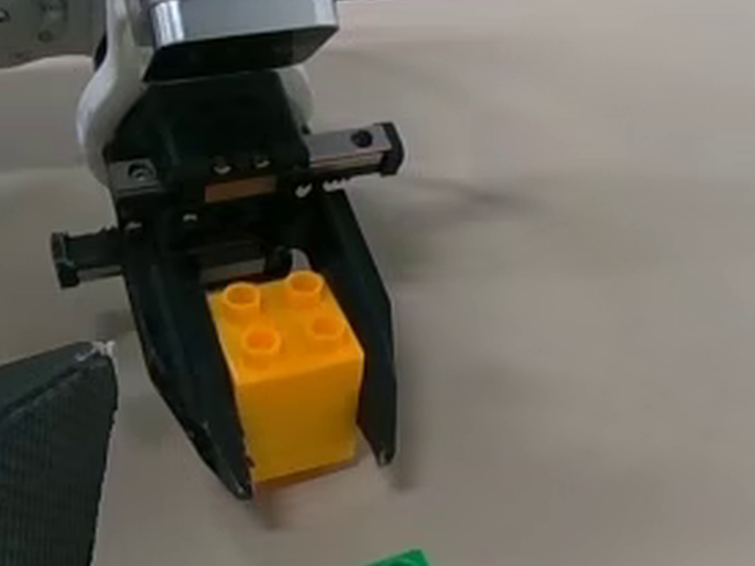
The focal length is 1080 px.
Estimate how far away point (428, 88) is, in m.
0.395
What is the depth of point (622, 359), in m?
0.296
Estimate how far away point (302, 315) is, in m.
0.259
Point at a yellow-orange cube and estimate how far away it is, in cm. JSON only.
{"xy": [296, 359], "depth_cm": 25.0}
